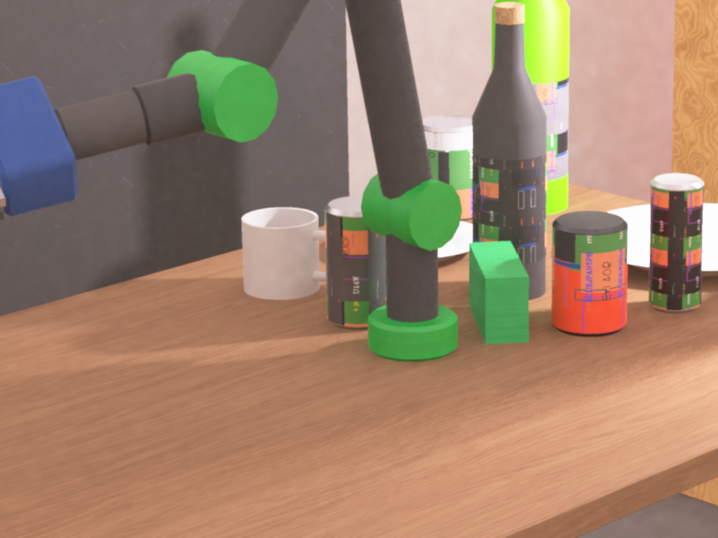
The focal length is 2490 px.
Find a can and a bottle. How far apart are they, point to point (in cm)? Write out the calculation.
Can: at (676, 243), depth ≈ 248.1 cm
Bottle: at (511, 153), depth ≈ 250.6 cm
Gap across the image ≈ 18.6 cm
Depth gap = 250.6 - 248.1 = 2.5 cm
Total distance = √(gap across the image² + depth gap²) = √(18.6² + 2.5²) = 18.8 cm
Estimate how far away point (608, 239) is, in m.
2.41
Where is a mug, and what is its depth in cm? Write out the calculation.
Position in the image: (281, 253)
Opposite edges: (243, 254), (318, 252)
Span in the image = √((318 - 243)² + (254 - 252)²) = 75 px
Real span ≈ 7.8 cm
Distance from the camera = focal length × real span / span in the image = 2490 × 7.8 / 75 = 259.0 cm
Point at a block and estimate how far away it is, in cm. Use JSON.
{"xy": [498, 292], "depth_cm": 241.1}
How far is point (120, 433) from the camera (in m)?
2.21
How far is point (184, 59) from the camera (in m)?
2.10
